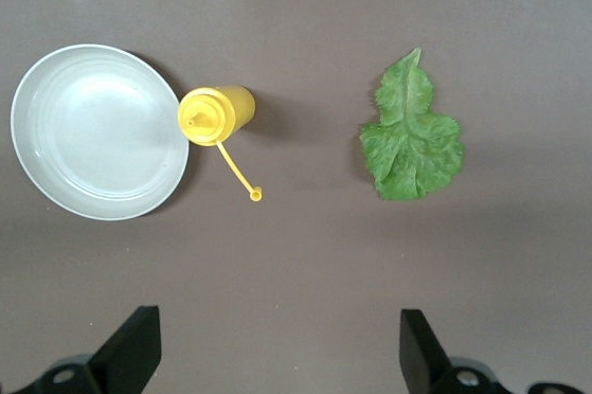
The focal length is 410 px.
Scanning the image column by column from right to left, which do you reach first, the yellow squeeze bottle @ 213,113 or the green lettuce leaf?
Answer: The green lettuce leaf
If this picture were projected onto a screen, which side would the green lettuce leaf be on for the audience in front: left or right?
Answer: Right
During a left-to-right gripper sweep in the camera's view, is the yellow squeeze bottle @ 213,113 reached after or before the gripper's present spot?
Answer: Before
